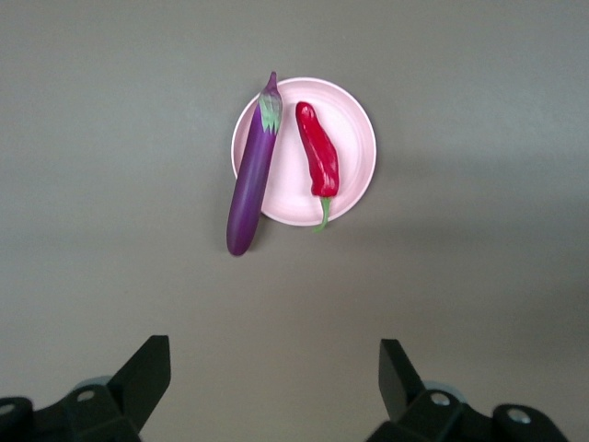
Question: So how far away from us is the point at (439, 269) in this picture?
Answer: 543mm

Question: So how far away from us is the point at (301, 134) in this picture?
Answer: 484mm

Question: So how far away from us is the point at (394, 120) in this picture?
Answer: 500mm

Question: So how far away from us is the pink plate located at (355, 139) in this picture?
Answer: 501mm

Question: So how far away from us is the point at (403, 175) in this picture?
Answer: 516mm

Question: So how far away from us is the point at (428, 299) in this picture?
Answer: 554mm

